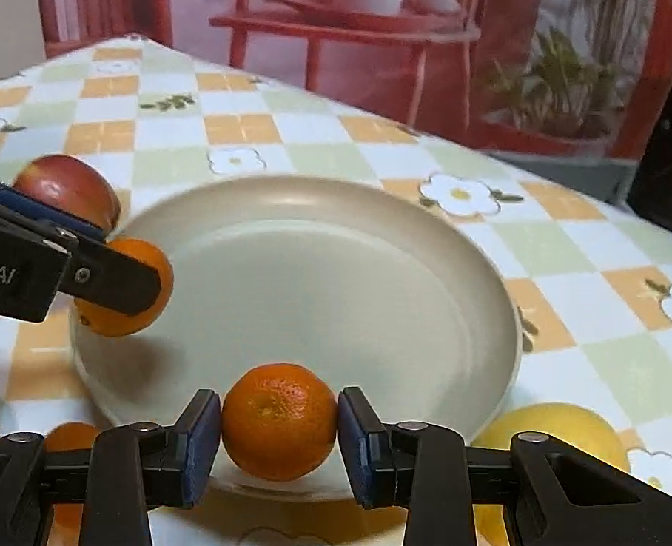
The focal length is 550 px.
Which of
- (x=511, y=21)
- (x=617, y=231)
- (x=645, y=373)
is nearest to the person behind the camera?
(x=645, y=373)

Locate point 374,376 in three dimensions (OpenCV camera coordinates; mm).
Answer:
(17, 45, 240)

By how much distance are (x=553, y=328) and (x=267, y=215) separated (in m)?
0.17

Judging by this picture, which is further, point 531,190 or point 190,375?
point 531,190

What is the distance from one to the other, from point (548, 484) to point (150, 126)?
408mm

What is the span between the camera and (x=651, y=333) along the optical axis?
285mm

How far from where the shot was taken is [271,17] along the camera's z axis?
81.9 centimetres

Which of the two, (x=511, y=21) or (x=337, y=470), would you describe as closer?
(x=337, y=470)

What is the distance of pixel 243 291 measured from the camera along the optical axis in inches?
10.71

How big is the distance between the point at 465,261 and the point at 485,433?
114 mm

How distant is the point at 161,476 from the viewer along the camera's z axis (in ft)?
0.30

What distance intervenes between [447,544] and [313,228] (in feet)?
0.83

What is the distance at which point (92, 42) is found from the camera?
2.499ft

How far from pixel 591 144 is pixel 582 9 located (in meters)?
0.31

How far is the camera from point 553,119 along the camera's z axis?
104.7 centimetres

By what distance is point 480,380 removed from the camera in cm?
23.0

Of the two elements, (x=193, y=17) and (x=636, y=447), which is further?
(x=193, y=17)

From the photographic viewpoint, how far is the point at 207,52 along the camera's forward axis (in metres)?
0.83

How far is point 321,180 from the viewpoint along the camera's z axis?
0.31m

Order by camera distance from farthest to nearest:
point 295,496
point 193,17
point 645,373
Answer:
1. point 193,17
2. point 645,373
3. point 295,496

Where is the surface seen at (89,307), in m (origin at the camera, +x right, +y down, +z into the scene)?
(-0.087, 0.012, 0.181)

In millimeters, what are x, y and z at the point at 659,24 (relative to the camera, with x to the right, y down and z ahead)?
(689, -511, 927)

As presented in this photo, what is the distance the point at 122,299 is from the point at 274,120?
0.30 metres
